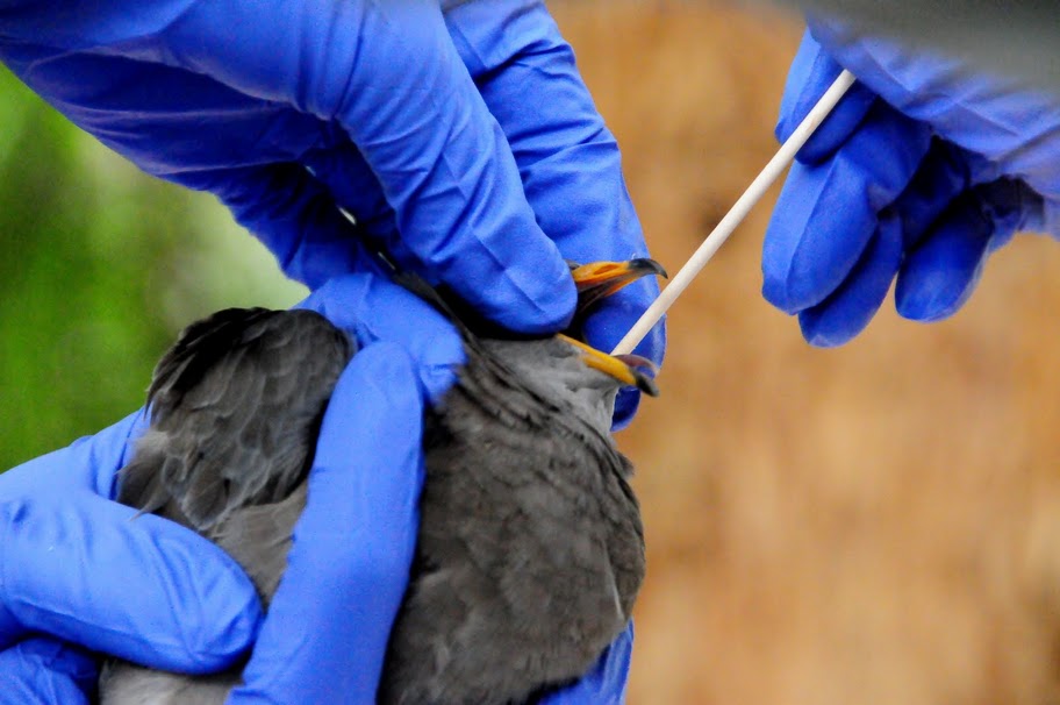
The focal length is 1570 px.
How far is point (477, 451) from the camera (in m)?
0.274
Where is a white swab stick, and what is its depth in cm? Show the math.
Position in the image: (735, 214)
Endpoints: (618, 354), (851, 75)
Size in the image = sqrt((851 - 618)^2 + (354 - 75)^2) = 363 px
Physical size ≈ 7.0 cm
Depth = focal length * physical size / size in the image = 1570 * 7.0 / 363 = 30.3 cm
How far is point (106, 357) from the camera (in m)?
0.416
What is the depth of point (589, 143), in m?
0.330
